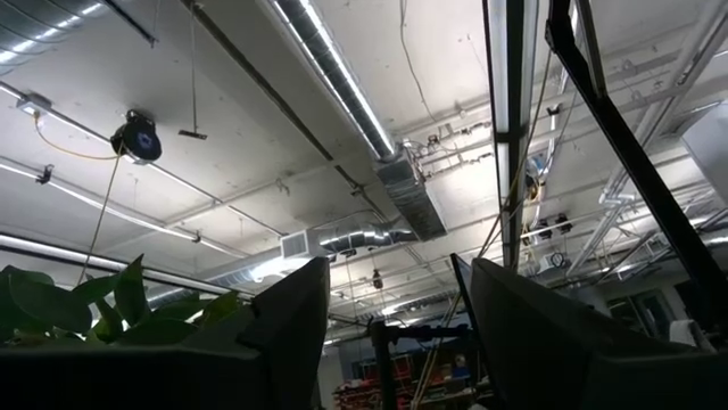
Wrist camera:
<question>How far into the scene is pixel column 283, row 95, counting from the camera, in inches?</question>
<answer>About 96 inches.</answer>
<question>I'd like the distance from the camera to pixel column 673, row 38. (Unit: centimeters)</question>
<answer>I'd estimate 253 centimeters.</answer>
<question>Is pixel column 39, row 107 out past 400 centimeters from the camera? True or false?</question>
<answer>false</answer>
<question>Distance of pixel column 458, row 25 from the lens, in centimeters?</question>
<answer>218 centimeters.</answer>
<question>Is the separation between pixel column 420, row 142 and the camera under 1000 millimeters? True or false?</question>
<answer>false</answer>
